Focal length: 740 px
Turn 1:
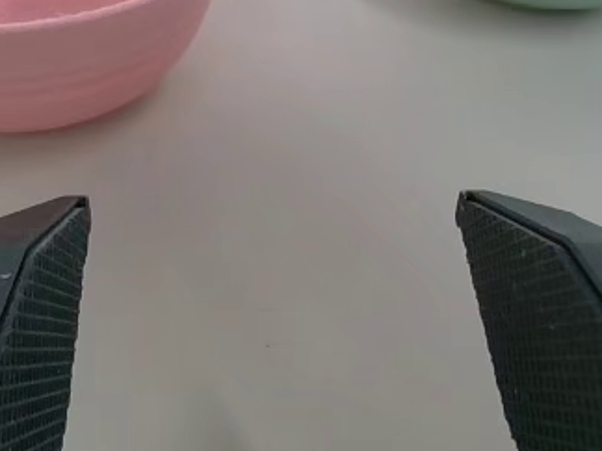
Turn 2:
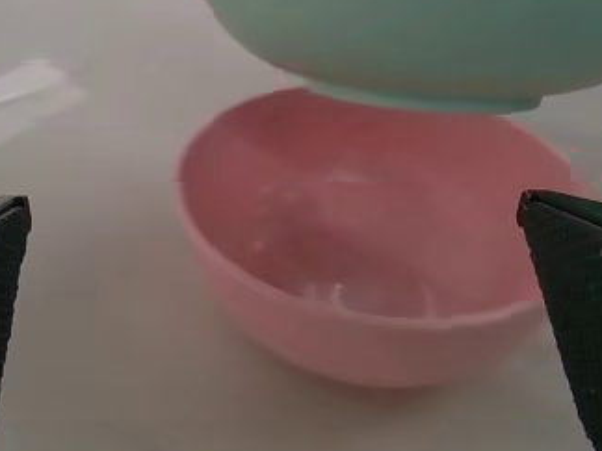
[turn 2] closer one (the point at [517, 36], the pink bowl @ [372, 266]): the point at [517, 36]
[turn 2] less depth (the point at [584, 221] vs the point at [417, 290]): the point at [584, 221]
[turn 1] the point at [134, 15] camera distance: 19.2 centimetres
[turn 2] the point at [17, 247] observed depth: 9.5 centimetres
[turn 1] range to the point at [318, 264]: 20.9 centimetres
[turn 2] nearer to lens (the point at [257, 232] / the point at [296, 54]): the point at [296, 54]
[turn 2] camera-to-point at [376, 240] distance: 29.3 centimetres
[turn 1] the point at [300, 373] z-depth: 18.1 centimetres
